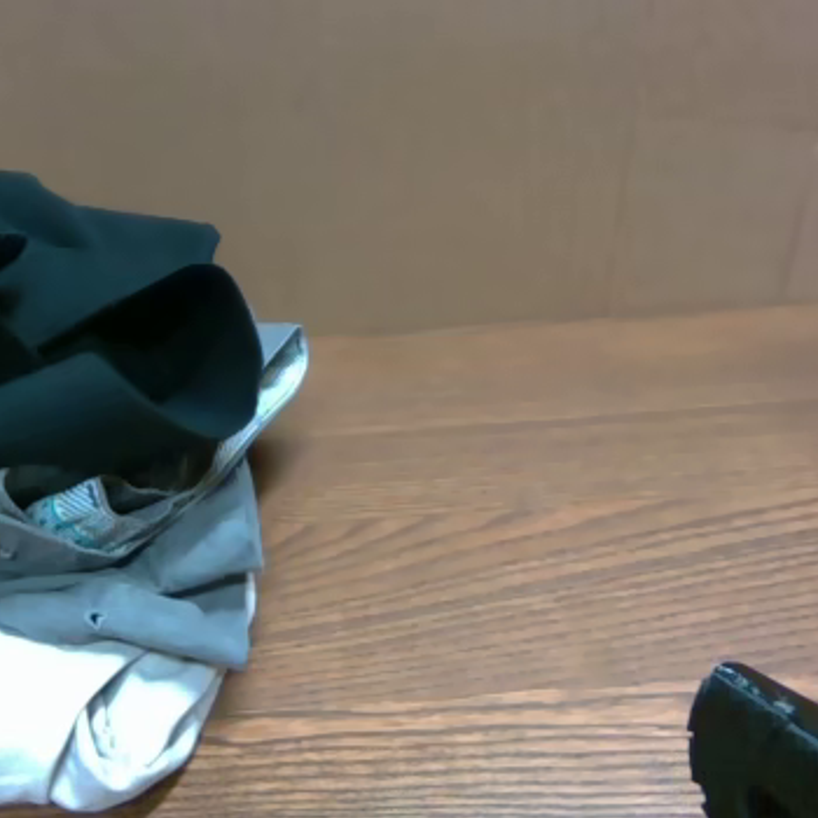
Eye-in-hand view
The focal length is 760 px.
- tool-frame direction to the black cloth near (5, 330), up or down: down
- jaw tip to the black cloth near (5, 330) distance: 234 mm
